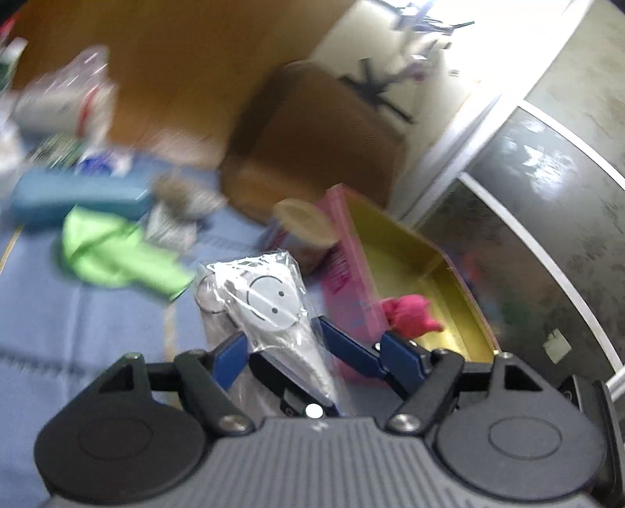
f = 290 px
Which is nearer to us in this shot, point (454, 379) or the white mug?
I can't answer that: there isn't a white mug in the photo.

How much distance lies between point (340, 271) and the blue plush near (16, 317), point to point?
I don't see a blue plush.

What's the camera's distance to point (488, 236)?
59.9 centimetres

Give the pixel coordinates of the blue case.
(78, 195)

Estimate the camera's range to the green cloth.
18.8 centimetres

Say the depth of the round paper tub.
32.5 centimetres

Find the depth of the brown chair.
49.2 centimetres

